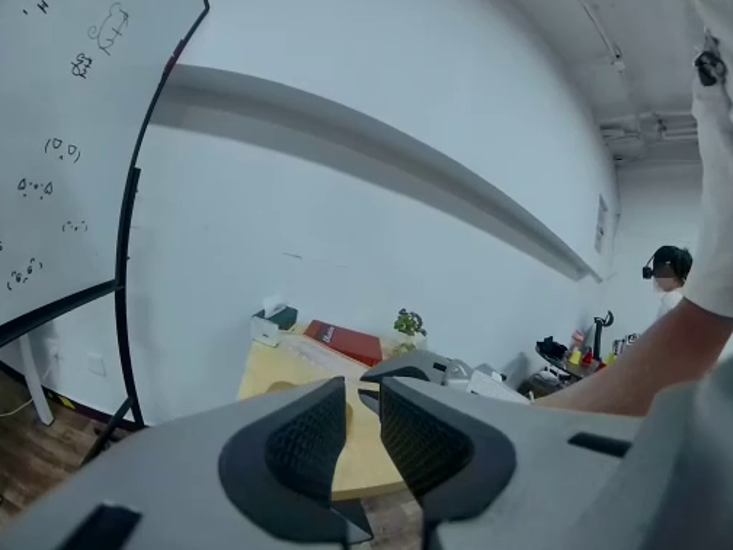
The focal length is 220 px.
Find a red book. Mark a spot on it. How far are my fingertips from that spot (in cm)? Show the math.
Where the fingertips would meet: at (372, 375), depth ≈ 11.0 cm
Red book: at (362, 347), depth ≈ 66.7 cm
Ahead = object depth − fingertip depth = 66.7 − 11.0 = 55.7 cm
Right of the fingertips ≈ 0.9 cm
Down from the fingertips ≈ 17.4 cm
Straight-line distance = √(ahead² + right² + down²) = √(55.7² + 0.9² + 17.4²) = 58.4 cm
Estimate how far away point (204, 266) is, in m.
0.655
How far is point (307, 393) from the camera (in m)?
0.088
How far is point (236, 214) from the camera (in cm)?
66.1
